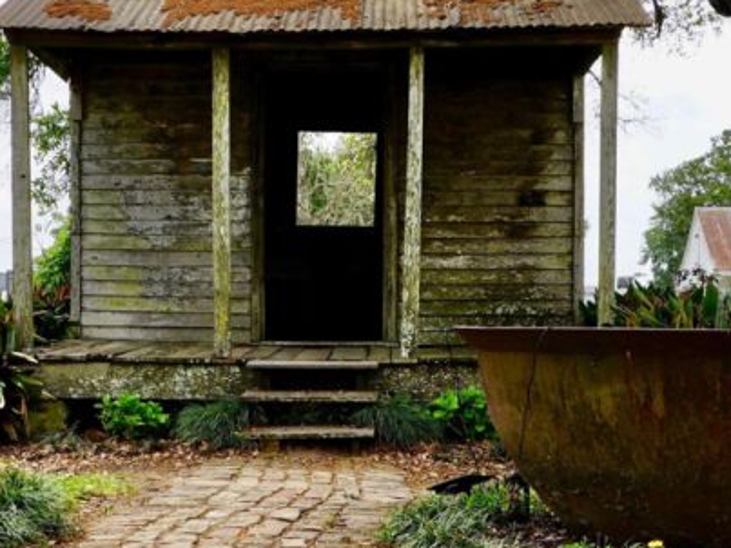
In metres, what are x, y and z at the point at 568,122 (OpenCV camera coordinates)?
(1.92, -1.43, 10.14)

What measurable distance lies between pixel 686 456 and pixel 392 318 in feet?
19.7

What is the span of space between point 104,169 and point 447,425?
422 cm

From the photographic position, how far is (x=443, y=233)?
1005 centimetres

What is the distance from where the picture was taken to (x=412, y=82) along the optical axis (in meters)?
8.51

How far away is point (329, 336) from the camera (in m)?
12.6

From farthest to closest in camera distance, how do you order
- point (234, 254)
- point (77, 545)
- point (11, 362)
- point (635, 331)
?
1. point (234, 254)
2. point (11, 362)
3. point (77, 545)
4. point (635, 331)

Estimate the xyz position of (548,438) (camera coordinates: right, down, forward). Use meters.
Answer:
(0.73, 0.66, 4.22)

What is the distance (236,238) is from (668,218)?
153 ft

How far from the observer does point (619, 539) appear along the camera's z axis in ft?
13.8

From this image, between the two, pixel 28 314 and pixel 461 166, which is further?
pixel 461 166

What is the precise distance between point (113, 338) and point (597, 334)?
6742 millimetres

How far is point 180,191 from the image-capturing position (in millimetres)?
9922

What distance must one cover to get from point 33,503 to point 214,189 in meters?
4.03

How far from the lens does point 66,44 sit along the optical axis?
8.44 m

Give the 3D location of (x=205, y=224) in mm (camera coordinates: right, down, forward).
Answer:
(-1519, -470, 9879)

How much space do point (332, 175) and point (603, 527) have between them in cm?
1630

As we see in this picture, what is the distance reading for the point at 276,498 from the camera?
586cm

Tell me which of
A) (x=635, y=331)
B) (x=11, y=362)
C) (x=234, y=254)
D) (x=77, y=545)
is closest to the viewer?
(x=635, y=331)

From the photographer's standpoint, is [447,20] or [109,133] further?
[109,133]

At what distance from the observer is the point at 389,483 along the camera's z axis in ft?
21.3

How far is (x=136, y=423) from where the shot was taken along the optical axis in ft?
26.6

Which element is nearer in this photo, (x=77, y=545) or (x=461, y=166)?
(x=77, y=545)
